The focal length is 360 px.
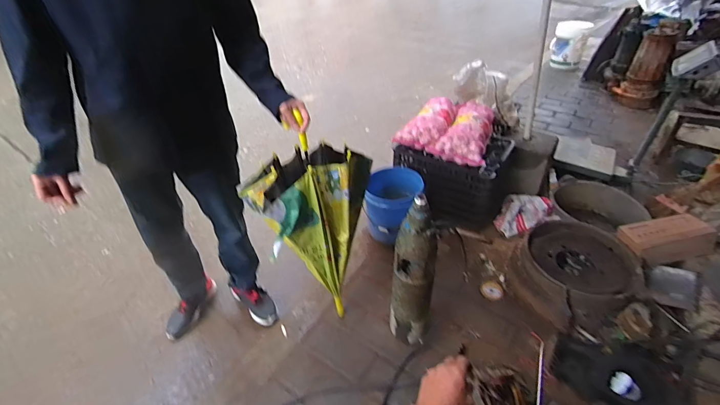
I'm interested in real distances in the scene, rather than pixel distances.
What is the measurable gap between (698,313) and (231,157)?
1623 mm

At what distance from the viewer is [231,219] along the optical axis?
4.032 ft

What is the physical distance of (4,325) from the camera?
5.271 feet

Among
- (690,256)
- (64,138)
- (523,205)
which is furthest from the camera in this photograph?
(523,205)

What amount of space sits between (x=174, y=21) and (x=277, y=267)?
3.659 ft

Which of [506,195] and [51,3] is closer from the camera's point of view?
[51,3]

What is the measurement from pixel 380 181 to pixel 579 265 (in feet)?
2.961

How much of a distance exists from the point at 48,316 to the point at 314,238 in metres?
1.453

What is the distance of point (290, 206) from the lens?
38.56 inches

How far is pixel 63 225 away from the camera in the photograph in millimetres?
2117

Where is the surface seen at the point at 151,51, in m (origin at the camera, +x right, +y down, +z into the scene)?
(-0.479, -0.347, 0.821)

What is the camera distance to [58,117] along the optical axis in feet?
2.767

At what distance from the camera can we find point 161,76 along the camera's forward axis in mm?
854

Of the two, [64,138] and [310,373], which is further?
[310,373]

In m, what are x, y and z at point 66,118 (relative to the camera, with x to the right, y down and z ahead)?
(-0.712, -0.203, 0.867)

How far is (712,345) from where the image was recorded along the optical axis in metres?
1.058

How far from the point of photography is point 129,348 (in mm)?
1487

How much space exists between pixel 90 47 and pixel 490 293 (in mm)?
1480

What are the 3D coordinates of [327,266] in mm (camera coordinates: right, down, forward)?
(-107, 210, 1172)

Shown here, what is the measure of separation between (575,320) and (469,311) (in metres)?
0.363

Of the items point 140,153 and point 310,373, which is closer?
point 140,153

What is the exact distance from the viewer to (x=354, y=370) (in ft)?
3.933

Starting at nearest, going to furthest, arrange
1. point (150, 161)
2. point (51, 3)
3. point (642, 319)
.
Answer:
point (51, 3) < point (150, 161) < point (642, 319)
